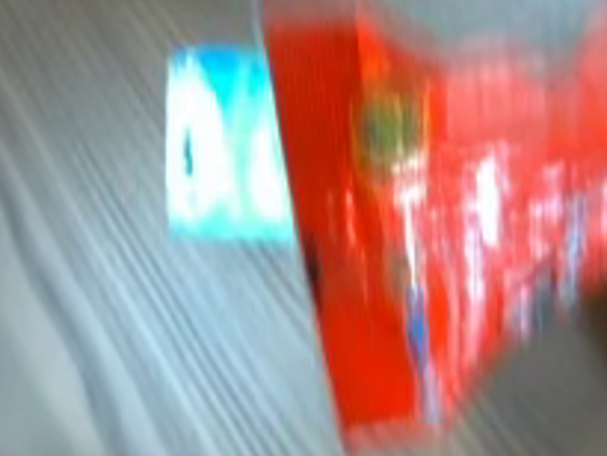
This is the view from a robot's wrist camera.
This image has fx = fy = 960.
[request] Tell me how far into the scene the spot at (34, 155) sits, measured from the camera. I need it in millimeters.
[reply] 401 millimetres.
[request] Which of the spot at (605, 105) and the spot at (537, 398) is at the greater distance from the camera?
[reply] The spot at (537, 398).
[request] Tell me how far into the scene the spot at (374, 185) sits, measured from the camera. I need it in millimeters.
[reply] 251 millimetres.
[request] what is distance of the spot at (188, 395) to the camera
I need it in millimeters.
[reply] 349 millimetres.
